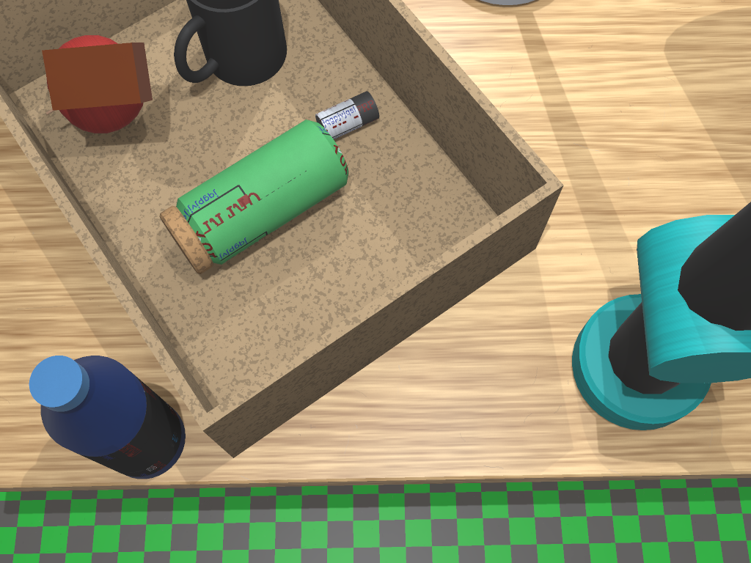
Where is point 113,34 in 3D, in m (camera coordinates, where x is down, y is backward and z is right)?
(-0.228, -0.796, -0.242)

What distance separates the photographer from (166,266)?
0.718 m

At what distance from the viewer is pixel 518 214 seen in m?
0.603

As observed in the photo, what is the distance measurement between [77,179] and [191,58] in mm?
152

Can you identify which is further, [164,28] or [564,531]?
[564,531]

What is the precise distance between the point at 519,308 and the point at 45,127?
44.5cm

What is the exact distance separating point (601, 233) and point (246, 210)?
297mm

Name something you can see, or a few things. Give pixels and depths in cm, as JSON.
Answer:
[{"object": "mug", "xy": [234, 40], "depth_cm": 71.3}, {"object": "block", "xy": [97, 75], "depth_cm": 65.6}]

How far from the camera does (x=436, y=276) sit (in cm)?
59.9

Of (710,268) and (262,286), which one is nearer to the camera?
(710,268)

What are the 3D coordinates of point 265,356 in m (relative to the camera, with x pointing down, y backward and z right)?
(0.060, -0.691, -0.089)

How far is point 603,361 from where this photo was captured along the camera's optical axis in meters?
0.654

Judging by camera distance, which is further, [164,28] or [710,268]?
[164,28]

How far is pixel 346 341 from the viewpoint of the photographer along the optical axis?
592mm

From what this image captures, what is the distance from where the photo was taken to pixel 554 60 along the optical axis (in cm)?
78.6

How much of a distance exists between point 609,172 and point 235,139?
1.075ft

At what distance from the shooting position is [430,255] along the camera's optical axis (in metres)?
0.719

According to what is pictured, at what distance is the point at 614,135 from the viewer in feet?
2.492
